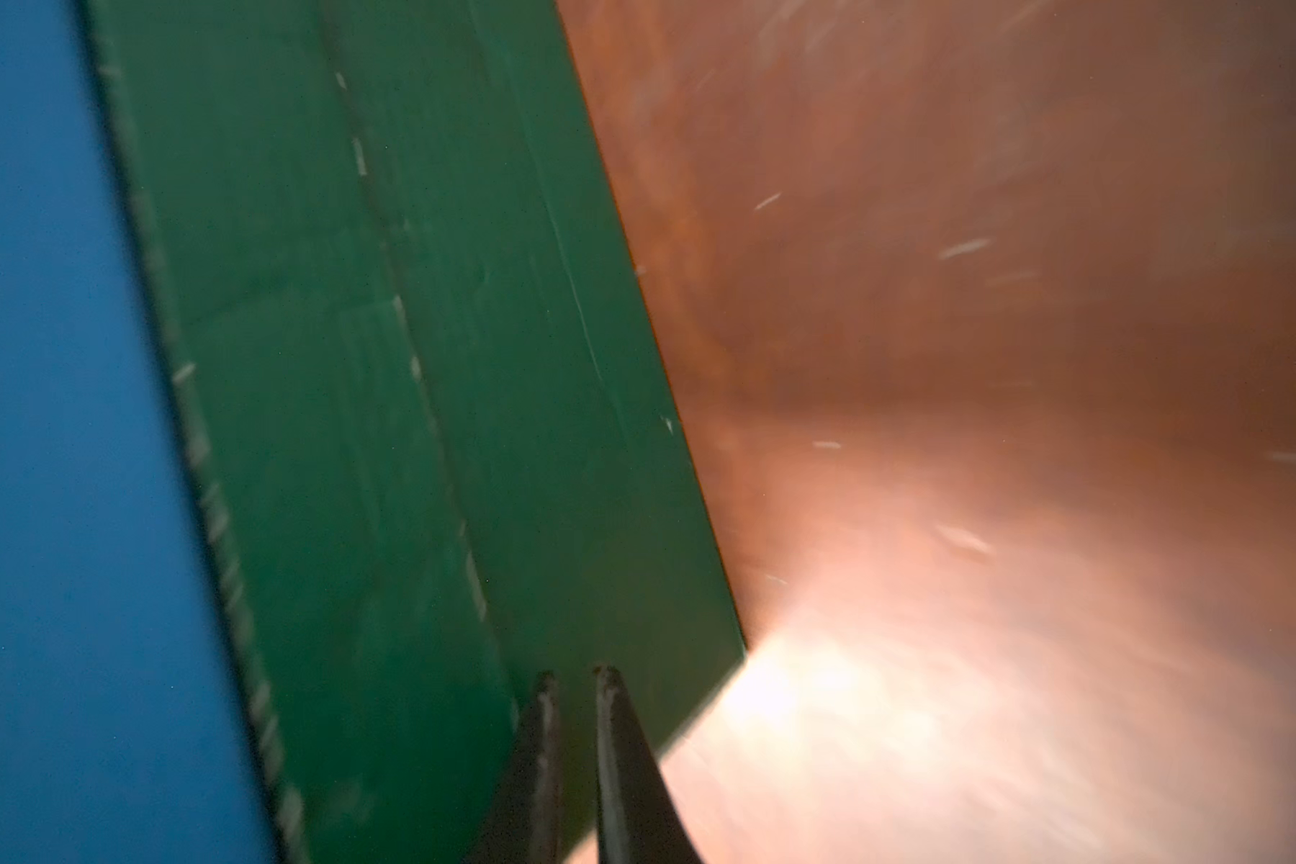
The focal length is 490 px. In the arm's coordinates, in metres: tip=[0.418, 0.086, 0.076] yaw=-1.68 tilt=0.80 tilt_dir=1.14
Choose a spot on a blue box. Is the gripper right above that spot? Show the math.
Blue box: at (26, 375)
Spot straight below the gripper: (746, 575)
Gap right in the picture ≈ -0.045 m
Gap up in the picture ≈ 0.061 m
Picture right, in the arm's axes = (cos(yaw), sin(yaw)) = (cos(-1.68), sin(-1.68)) = (-0.109, -0.994)
Picture up, in the arm's axes = (-sin(yaw), cos(yaw)) = (0.994, -0.109)
Move = gap right * picture right + gap up * picture up = -0.045 * (-0.109, -0.994) + 0.061 * (0.994, -0.109) = (0.066, 0.038) m
Goal = tip + move = (0.418, 0.086) + (0.066, 0.038) = (0.484, 0.124) m
Distance to move = sqrt(0.066^2 + 0.038^2) = 0.076 m
Lined up (within 0.02 m)? 0.076 >= 0.02, so no
